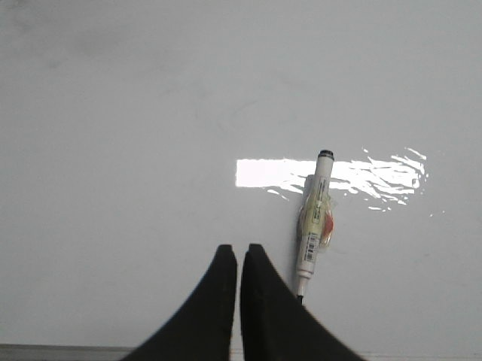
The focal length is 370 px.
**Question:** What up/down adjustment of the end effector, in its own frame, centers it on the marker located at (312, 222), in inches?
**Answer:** down: 3.3 in

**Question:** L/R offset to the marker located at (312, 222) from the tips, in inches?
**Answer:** right: 2.5 in

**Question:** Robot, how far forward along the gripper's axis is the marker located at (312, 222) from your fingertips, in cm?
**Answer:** 18.0 cm

